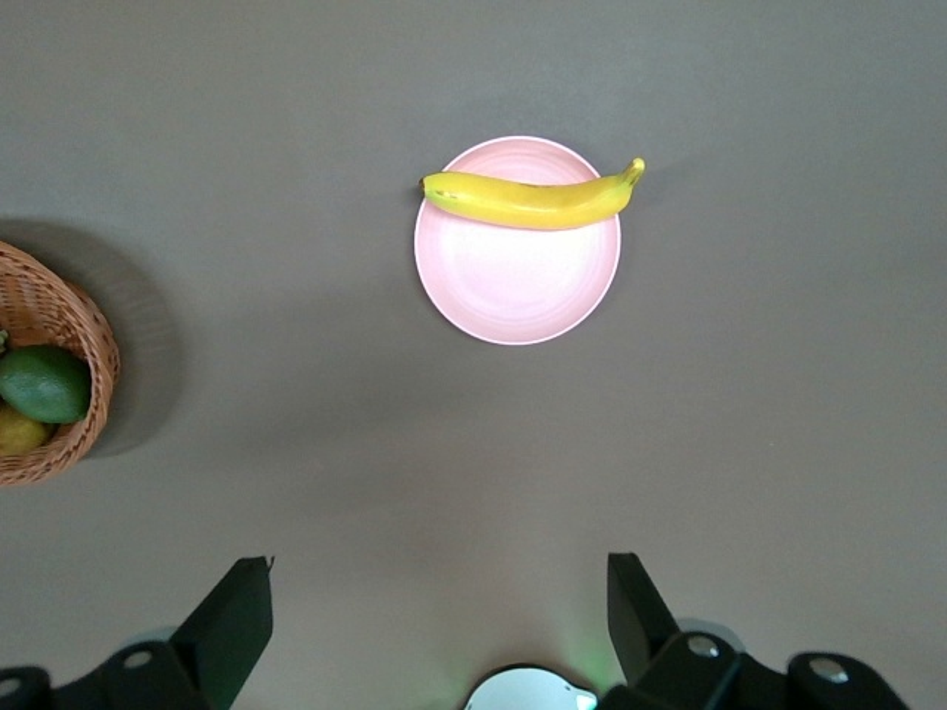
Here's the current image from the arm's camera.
Determine the displacement, expressed in the gripper frame, that brings the fingertips to the banana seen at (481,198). Use metres.
=> 0.018 right; 0.160 up; 0.367 forward
If the gripper moves 0.8 metres in the direction it points, is it still short of the pink plate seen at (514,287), or not?
=> No
Find the gripper displacement, left-right and up-down in the camera view, that aligns it with the pink plate. Use metres.
=> 0.052 right; 0.081 up
